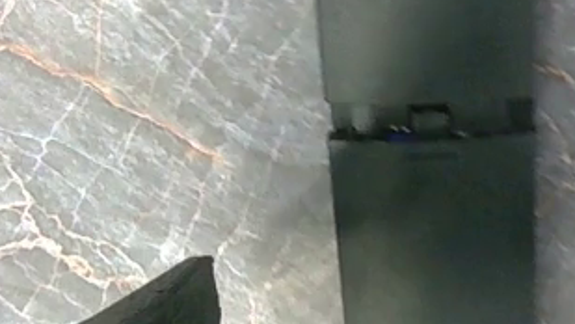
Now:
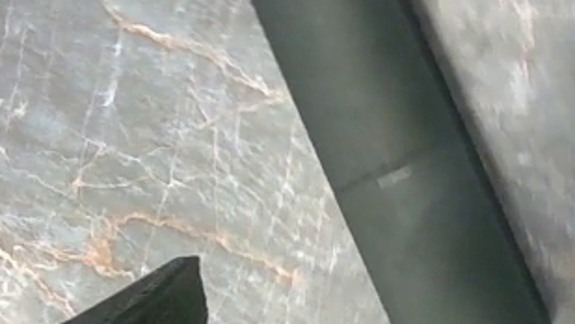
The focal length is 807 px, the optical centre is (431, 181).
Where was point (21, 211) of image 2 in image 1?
out of view
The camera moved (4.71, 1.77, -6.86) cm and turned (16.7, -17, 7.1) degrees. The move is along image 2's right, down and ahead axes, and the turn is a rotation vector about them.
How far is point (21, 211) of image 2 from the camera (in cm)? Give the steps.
Match in image 1: out of view, so can't triangulate
Depth ≈ 25.8 cm
